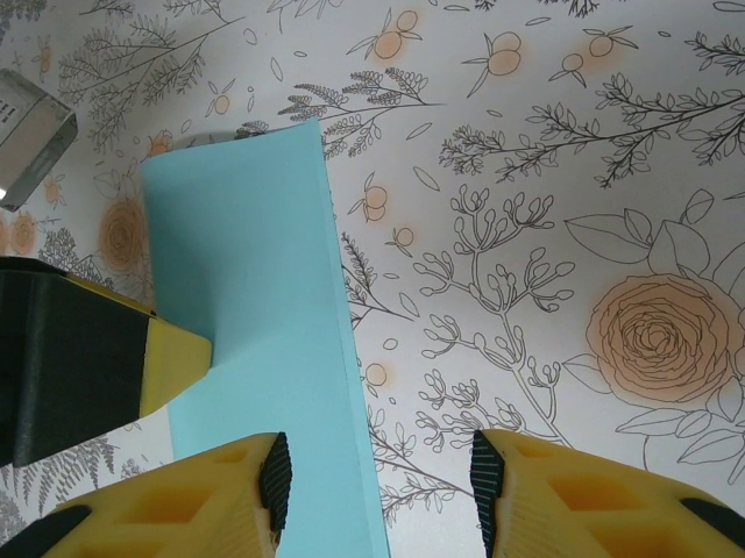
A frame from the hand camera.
To grasp the turquoise paper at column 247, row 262, the jaws have to slide left.
The approach depth from the fingertips to the turquoise paper is about 12.3 cm.
